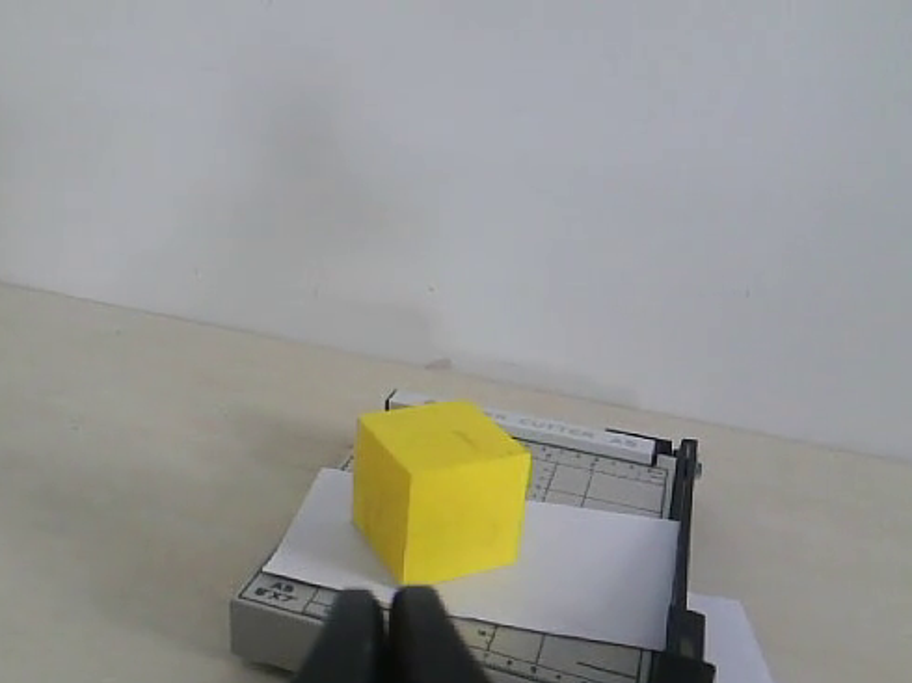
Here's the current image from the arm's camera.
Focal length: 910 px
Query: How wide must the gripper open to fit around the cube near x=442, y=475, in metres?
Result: 0.083 m
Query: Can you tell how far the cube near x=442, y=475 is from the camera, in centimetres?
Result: 39.1 cm
